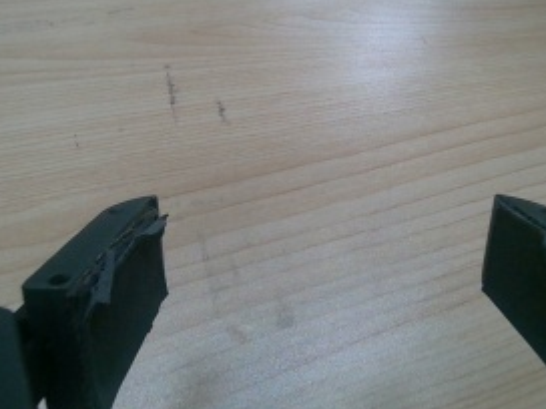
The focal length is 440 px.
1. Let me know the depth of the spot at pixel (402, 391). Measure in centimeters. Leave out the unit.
13.4
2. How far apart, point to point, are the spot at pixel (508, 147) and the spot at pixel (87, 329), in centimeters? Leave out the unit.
19.2
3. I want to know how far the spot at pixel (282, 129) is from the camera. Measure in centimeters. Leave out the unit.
19.6
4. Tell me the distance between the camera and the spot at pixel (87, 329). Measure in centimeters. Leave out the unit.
6.7
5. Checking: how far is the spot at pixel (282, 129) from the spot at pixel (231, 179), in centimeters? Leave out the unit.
3.6
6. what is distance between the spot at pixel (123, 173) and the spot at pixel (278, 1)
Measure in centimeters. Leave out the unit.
14.8
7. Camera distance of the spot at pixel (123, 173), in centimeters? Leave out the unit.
17.8
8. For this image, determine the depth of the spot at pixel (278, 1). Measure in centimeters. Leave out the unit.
25.6
